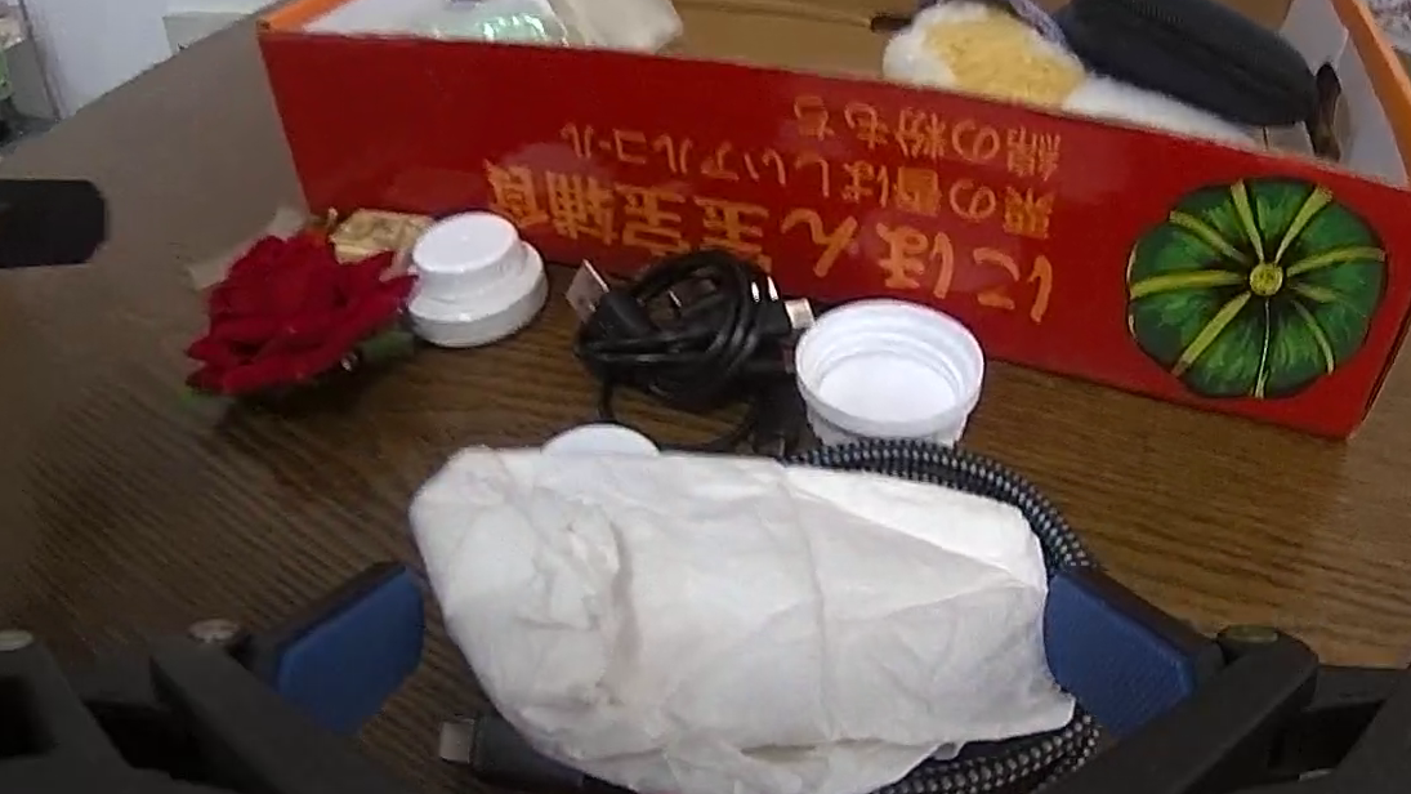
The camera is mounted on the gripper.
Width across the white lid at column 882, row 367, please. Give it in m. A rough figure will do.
0.04 m.
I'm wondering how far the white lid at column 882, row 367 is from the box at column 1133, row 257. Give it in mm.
61 mm.
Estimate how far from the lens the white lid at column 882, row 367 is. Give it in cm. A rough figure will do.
21 cm.
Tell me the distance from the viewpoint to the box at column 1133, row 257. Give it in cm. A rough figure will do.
20 cm.
